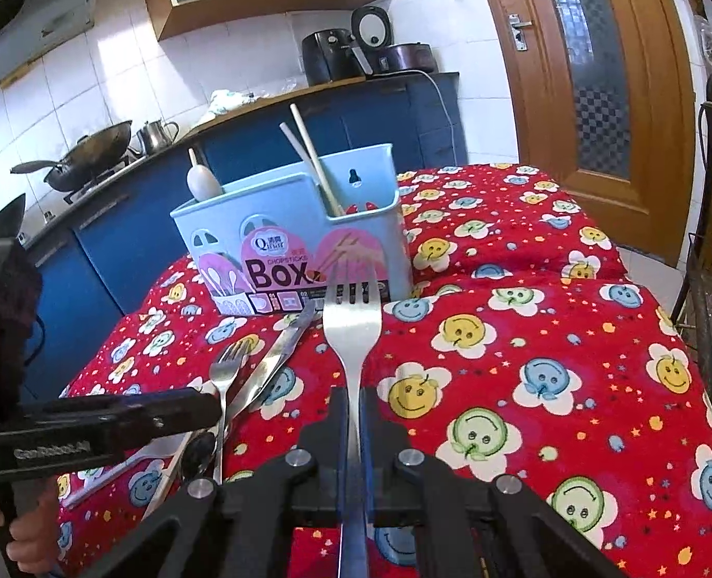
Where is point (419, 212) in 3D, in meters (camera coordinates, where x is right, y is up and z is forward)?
(0.072, 0.087, 0.348)

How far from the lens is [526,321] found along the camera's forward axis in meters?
0.178

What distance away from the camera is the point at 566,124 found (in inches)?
39.37

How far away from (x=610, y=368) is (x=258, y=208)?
24.7cm

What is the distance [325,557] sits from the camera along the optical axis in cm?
9.7

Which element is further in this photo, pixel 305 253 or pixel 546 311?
pixel 305 253

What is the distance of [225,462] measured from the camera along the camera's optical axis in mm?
149

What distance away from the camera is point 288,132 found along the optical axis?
0.236 meters

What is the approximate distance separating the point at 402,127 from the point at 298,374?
1.187m

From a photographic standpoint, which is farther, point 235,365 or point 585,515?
point 235,365

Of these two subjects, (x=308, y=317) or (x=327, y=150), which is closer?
(x=308, y=317)

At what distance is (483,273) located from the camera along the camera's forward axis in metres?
0.258

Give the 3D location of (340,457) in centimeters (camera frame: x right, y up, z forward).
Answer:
(-0.4, -4.5, 7.6)

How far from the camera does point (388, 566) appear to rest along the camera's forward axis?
8.8 cm

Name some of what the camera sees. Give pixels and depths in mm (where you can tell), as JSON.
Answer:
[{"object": "box", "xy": [297, 236], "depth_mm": 221}, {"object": "wok", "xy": [89, 157]}, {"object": "steel fork", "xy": [351, 318]}, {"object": "wooden door", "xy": [598, 70]}]

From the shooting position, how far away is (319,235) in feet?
0.716

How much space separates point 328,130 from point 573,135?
1.025 m

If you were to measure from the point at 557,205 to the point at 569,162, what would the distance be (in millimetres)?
1167
